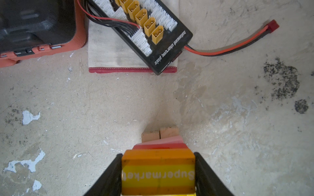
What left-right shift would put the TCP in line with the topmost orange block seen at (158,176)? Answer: Right by 2 millimeters
